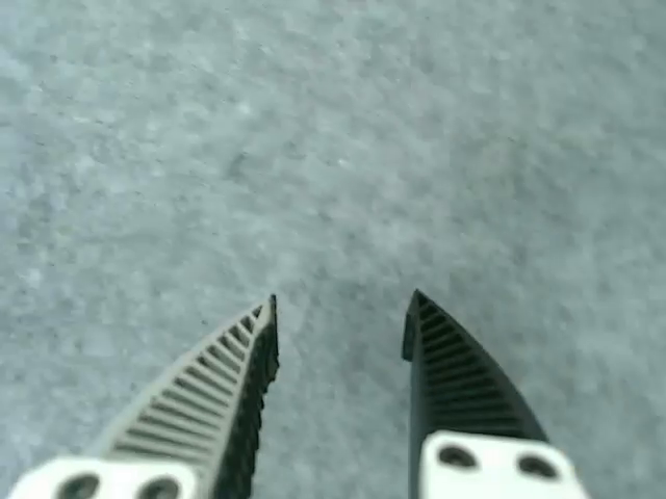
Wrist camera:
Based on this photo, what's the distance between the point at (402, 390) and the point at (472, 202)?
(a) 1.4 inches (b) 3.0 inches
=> (b)
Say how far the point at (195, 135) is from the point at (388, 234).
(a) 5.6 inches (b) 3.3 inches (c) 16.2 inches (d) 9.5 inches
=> (b)
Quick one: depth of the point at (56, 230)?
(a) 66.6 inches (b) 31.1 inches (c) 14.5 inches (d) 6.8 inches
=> (d)
